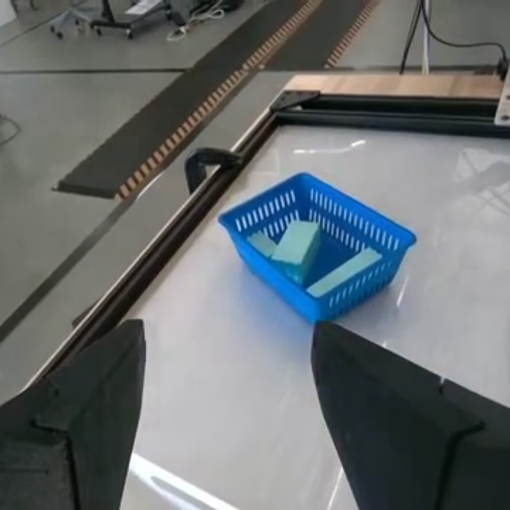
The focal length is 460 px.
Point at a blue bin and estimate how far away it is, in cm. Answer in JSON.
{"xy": [371, 224], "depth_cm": 42.5}
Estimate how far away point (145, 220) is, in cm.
205.9
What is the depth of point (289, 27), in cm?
335.5
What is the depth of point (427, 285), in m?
0.420
